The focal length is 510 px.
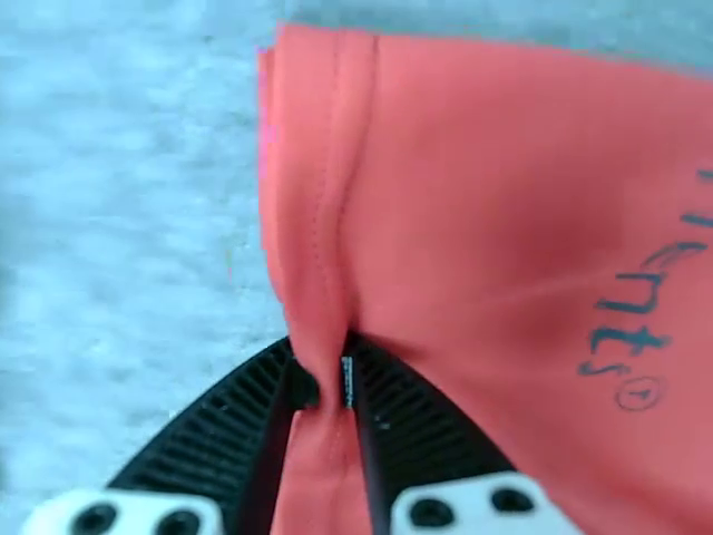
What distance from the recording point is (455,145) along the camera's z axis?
11.9 centimetres

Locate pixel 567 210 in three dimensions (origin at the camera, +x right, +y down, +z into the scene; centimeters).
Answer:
(5.4, -1.2, 12.3)

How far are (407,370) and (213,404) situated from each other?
0.041m

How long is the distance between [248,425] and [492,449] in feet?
0.143

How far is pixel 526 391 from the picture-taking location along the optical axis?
0.448ft

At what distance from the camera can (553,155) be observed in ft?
0.393

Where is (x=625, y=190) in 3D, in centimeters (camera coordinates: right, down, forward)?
(6.8, -1.7, 12.2)

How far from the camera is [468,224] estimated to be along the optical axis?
12.5cm

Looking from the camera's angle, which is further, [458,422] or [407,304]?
[407,304]

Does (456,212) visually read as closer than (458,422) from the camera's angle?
No

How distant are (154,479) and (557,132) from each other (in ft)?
0.360

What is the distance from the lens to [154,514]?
72mm

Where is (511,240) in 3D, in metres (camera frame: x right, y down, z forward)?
(0.042, -0.005, 0.126)

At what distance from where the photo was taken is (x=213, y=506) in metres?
0.073

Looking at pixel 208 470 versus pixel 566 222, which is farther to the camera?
pixel 566 222

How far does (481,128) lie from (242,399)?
8.0cm

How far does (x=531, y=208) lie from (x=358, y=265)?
0.045 meters

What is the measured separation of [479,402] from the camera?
0.448ft

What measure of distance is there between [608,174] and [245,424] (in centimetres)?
9.9

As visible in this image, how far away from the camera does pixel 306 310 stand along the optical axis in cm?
12.8

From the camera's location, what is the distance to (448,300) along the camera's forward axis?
0.429 ft
